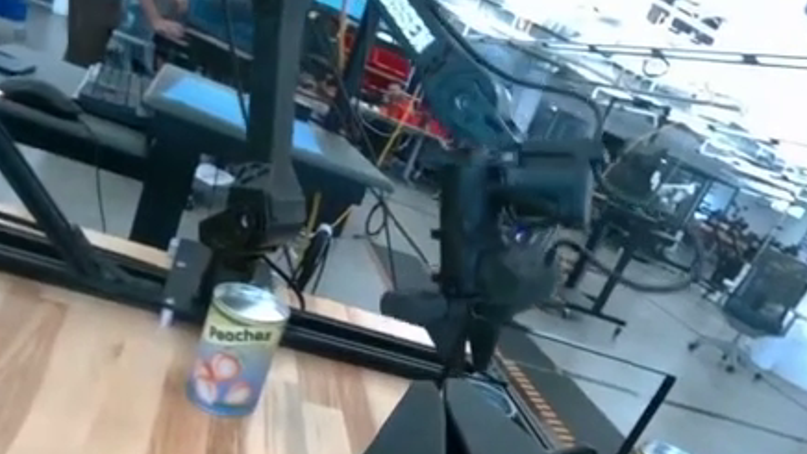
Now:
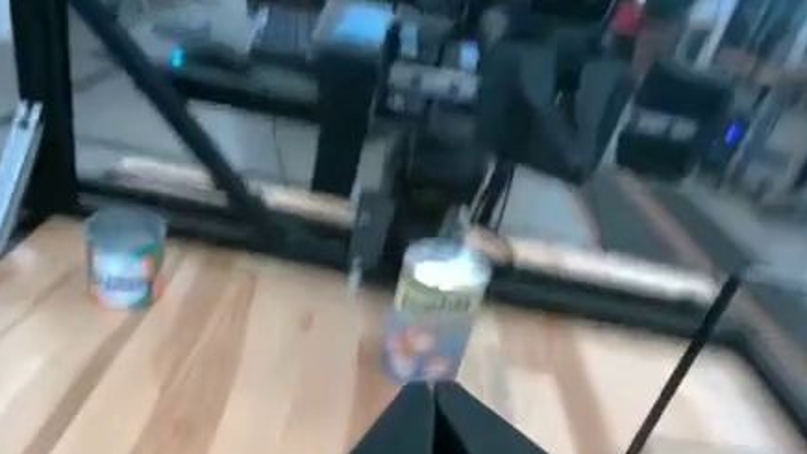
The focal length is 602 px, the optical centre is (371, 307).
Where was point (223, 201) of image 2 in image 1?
[38, 231]
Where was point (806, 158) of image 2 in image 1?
[573, 265]
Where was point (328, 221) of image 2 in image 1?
[146, 262]
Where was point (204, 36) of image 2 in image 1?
[28, 76]
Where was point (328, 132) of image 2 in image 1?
[151, 190]
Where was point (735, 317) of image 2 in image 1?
[497, 375]
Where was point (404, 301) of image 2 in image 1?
[211, 332]
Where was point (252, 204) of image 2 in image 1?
[70, 238]
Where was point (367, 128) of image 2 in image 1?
[191, 192]
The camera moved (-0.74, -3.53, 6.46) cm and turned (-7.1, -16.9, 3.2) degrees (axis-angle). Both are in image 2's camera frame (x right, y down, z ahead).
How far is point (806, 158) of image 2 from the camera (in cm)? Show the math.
Same point in image 1: (573, 265)
Lens distortion: small
With the camera's turn undone = (573, 265) rotated by (7.1, 16.9, -3.2) degrees = (801, 156)
Disparity in x = 801 - 806 = -5 px, too small to triangulate
Depth ≈ 388.0 cm
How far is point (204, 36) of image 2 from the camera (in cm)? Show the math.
Same point in image 1: (28, 76)
Lens distortion: small
With the camera's turn undone = (28, 76) rotated by (7.1, 16.9, -3.2) degrees = (211, 32)
Disparity in x = 211 - 204 = 7 px, too small to triangulate
Depth ≈ 95.7 cm
